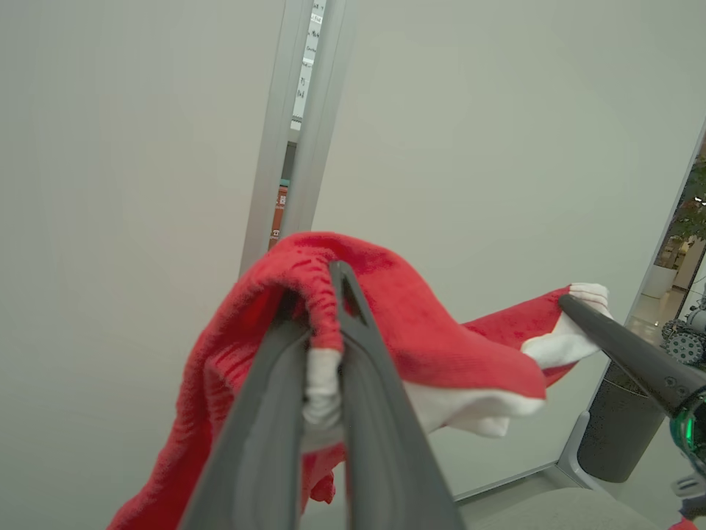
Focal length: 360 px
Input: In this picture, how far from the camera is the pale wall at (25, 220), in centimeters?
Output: Somewhere near 29.5 cm.
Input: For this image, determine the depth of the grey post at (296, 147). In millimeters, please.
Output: 412 mm.
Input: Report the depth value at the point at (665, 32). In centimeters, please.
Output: Close to 67.4 cm.
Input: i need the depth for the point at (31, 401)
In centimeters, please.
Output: Roughly 34.5 cm.
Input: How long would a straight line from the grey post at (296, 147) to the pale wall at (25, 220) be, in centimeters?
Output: The distance is about 28.3 cm.
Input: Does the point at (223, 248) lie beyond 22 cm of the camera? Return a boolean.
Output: true
